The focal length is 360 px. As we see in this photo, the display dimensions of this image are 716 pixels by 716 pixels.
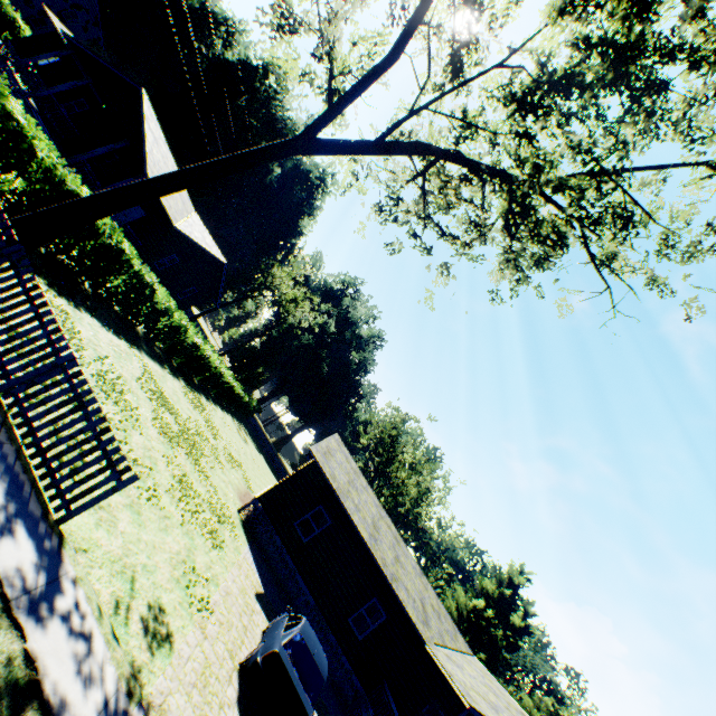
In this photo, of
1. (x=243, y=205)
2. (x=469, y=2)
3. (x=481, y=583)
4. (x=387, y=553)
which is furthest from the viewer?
(x=243, y=205)

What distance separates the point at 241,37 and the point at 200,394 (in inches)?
3338

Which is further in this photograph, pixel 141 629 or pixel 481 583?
pixel 481 583

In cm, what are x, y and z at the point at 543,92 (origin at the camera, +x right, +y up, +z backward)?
(596, 855, -1152)

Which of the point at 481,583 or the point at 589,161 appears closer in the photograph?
the point at 589,161

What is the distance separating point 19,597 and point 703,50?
57.7ft

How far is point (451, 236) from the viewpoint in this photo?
14617 mm

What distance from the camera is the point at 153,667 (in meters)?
6.01

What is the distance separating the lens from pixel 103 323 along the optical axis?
13.9 m

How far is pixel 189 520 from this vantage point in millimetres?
11023

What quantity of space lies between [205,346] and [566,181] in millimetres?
21778

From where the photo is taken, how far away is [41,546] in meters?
5.06

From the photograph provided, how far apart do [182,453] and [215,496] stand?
2.49m

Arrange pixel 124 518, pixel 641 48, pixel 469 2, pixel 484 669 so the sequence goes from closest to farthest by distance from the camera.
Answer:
pixel 124 518, pixel 641 48, pixel 469 2, pixel 484 669

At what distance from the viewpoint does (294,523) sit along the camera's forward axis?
1767 cm

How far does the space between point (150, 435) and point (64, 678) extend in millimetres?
8480

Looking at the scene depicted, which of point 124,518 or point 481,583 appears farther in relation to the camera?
point 481,583

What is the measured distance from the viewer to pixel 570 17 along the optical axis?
29.5ft

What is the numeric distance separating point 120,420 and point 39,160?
7.15 m

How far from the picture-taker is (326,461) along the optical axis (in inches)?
727

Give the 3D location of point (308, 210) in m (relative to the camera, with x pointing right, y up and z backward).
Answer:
(-11.03, 32.59, -79.31)

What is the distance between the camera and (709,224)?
10281mm

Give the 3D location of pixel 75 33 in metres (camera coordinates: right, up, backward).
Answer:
(-34.42, 39.60, -43.62)
